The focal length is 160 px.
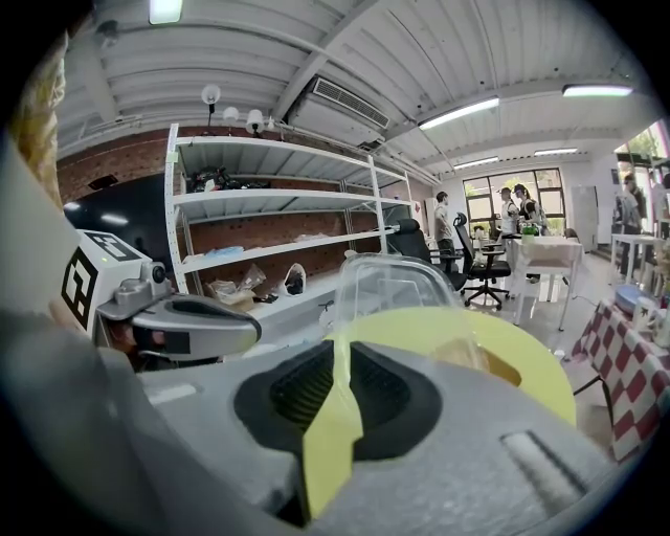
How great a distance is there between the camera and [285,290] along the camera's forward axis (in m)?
1.256

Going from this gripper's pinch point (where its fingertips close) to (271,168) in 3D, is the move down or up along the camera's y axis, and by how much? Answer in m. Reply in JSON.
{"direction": "up", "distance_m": 1.063}

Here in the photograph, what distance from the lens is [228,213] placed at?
131.5 centimetres

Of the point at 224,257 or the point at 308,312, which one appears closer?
the point at 224,257

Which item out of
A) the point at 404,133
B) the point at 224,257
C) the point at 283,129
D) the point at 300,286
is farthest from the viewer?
the point at 404,133

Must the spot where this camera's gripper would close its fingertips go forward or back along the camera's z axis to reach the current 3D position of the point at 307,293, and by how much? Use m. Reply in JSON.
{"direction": "forward", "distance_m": 1.212}

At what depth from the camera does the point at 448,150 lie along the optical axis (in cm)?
314.9

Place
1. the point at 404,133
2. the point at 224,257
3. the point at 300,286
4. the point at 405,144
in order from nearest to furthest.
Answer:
the point at 224,257, the point at 300,286, the point at 404,133, the point at 405,144

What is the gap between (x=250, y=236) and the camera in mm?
1571

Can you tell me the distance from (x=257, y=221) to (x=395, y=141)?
330.0cm

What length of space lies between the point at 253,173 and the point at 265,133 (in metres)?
0.679

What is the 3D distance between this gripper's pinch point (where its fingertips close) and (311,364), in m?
0.037

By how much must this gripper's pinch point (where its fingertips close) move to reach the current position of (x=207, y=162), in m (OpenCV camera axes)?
(-1.114, -0.925, 0.885)

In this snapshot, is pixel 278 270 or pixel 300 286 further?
pixel 278 270

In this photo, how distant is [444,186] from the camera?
4.868 meters

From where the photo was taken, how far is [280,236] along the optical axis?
5.833ft

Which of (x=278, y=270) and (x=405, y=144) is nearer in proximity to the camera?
(x=278, y=270)

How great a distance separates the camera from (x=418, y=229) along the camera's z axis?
184.5cm

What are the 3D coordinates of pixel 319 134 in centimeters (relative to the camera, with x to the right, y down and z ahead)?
(-27.7, -190.0, 193.4)

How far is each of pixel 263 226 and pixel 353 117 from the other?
1905 millimetres

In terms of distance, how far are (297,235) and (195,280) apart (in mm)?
1216

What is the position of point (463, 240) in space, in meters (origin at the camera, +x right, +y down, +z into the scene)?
(1.496, -0.293, 1.618)

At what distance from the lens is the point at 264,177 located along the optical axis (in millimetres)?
1558

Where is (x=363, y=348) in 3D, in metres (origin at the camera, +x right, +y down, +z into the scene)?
(0.013, 0.045, 0.079)

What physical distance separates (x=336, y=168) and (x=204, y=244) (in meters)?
1.688

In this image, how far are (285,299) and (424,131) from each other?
3889mm

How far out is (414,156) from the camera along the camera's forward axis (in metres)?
3.633
